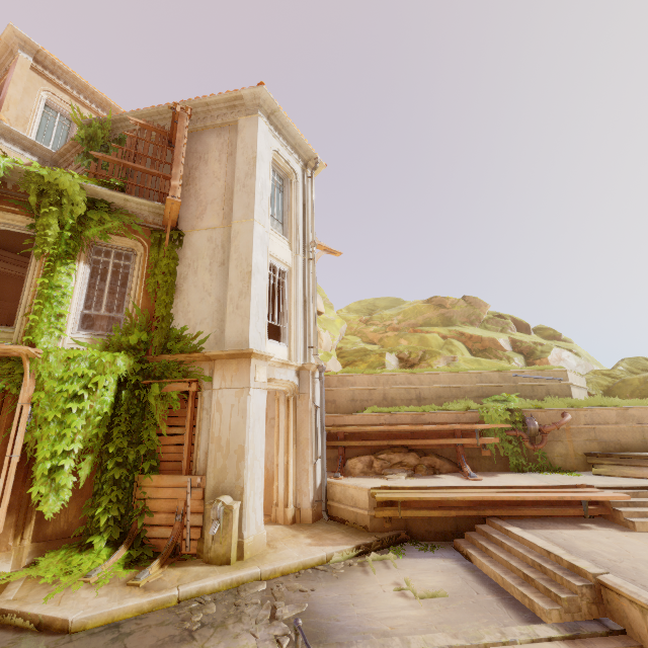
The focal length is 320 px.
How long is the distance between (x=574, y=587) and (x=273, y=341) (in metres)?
8.11

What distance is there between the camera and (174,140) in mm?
10312

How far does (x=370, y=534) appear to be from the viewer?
8219 mm

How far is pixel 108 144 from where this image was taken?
36.2 feet

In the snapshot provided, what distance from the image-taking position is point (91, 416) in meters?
7.65

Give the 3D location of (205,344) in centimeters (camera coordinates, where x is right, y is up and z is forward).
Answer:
(-320, -56, 872)

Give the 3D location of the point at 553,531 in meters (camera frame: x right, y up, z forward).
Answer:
(5.06, -4.57, 7.14)

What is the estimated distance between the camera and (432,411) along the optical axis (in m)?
11.6

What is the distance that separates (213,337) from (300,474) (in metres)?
4.74

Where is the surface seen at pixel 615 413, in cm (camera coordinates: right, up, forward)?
(950, -293, 1058)

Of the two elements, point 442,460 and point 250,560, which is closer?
point 250,560

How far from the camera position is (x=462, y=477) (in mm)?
9734

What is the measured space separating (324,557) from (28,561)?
20.8 ft

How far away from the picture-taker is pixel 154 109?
35.1ft

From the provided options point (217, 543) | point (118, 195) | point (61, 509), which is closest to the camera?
point (217, 543)

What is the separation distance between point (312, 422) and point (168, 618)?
5.57 metres

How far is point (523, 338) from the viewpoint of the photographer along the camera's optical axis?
22.0 m

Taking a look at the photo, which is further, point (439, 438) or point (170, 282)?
point (439, 438)

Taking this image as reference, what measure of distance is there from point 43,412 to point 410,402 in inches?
442

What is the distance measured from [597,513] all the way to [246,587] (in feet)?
26.6

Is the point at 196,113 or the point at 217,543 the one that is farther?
the point at 196,113

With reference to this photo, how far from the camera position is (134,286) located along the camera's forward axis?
9.21 meters

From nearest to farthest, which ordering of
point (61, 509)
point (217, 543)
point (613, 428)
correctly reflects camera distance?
point (217, 543) < point (61, 509) < point (613, 428)
